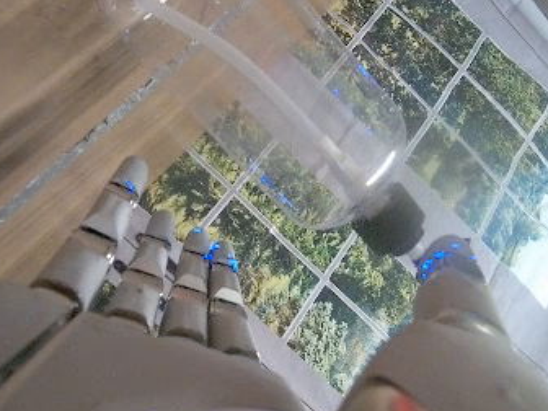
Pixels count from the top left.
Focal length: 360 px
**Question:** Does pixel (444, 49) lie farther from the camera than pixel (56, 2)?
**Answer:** yep

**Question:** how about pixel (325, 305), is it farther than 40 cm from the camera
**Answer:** yep

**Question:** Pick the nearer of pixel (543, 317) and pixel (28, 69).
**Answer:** pixel (28, 69)

